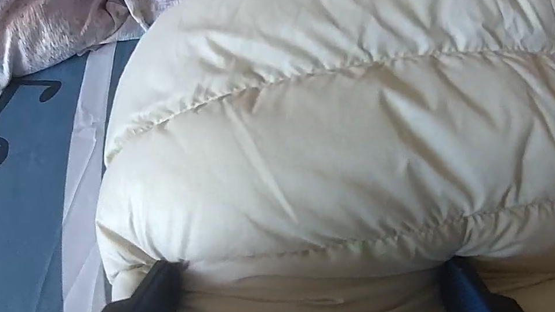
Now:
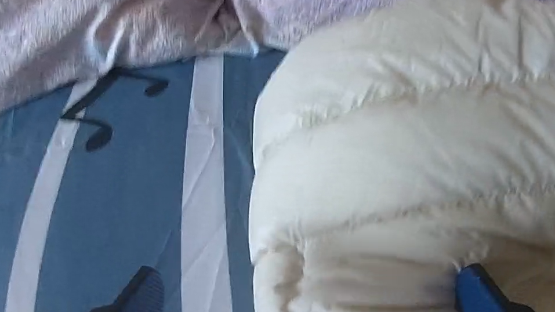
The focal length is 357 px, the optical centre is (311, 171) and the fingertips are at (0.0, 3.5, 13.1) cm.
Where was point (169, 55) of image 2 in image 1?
[61, 54]
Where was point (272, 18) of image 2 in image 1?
out of view
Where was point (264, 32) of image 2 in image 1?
[154, 11]
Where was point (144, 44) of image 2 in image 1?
[33, 48]
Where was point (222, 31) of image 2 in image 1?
[111, 18]
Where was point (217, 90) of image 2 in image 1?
[104, 84]
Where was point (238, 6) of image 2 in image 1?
out of view
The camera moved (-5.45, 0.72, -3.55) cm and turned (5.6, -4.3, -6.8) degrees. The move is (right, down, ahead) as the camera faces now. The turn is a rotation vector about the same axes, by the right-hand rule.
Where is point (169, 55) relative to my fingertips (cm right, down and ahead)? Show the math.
In image 1: (61, 54)
Lens distortion: too large to triangulate
Estimated depth ≈ 30.0 cm
Right of the camera ≈ -13.1 cm
Down from the camera ≈ -10.7 cm
Offset = (right, down, depth) − fingertips = (-13.1, -10.7, 30.0) − (0.0, 3.5, 13.1) = (-13.1, -14.2, 16.9) cm
Would the fingertips close on that exact spot? no
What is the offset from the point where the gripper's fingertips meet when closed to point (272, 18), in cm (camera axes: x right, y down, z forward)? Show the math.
In image 1: out of view, so can't triangulate
Estimated depth ≈ 30.7 cm
Right of the camera ≈ -3.6 cm
Down from the camera ≈ -14.1 cm
Offset = (right, down, depth) − fingertips = (-3.6, -14.1, 30.7) − (0.0, 3.5, 13.1) = (-3.6, -17.6, 17.6) cm
Would the fingertips close on that exact spot? no
